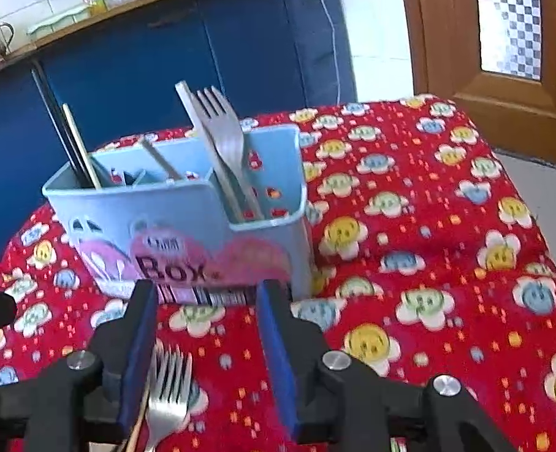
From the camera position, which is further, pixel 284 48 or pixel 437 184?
pixel 284 48

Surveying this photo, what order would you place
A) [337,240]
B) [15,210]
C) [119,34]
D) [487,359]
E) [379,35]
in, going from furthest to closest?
1. [379,35]
2. [119,34]
3. [15,210]
4. [337,240]
5. [487,359]

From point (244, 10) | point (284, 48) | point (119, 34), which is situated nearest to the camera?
point (119, 34)

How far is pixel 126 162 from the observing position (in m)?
0.282

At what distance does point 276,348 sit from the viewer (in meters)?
0.093

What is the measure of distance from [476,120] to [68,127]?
4.918ft

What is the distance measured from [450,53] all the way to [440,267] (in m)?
1.317

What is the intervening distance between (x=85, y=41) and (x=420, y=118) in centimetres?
70.1

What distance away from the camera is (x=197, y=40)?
36.04 inches

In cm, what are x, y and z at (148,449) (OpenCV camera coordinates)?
(-6.9, 13.5, 18.4)

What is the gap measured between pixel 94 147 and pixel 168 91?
0.816 feet

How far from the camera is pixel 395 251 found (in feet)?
0.979

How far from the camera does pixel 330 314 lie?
0.814 feet

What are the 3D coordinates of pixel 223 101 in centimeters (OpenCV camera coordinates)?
(-3.5, -8.2, 23.8)

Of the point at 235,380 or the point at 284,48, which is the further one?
the point at 284,48

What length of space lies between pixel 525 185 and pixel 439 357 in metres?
1.304

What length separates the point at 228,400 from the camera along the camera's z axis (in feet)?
0.692

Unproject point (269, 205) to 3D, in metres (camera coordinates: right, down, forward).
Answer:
(-0.007, -0.016, 0.292)

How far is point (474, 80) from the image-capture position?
1257 mm

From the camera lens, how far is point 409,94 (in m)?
1.491

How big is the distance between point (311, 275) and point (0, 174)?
0.706 meters

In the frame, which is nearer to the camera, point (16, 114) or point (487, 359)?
point (487, 359)

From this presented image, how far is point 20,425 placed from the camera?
0.058m
